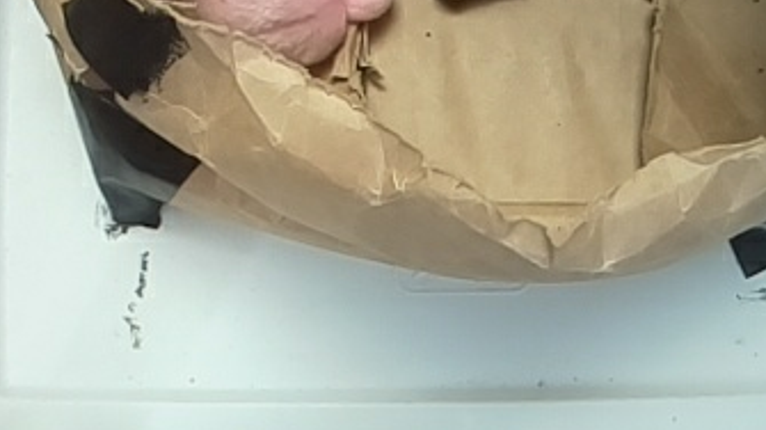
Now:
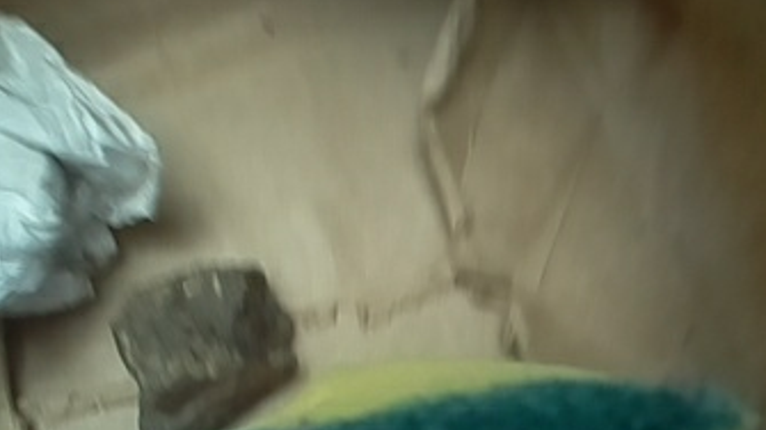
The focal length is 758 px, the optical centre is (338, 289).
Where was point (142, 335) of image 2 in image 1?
out of view
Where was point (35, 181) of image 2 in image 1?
out of view
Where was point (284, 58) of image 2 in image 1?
out of view
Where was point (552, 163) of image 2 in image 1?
out of view
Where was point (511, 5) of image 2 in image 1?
out of view
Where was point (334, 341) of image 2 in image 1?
out of view
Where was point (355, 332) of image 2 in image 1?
out of view
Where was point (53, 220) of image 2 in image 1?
out of view
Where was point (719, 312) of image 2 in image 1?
out of view
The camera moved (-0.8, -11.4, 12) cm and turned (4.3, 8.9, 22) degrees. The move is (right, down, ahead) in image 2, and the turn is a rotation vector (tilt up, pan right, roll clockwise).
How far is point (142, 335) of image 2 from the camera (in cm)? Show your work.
In image 1: out of view, so can't triangulate
Estimated depth ≈ 14.2 cm
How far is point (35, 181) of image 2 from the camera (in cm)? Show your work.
In image 1: out of view, so can't triangulate
Estimated depth ≈ 12.7 cm
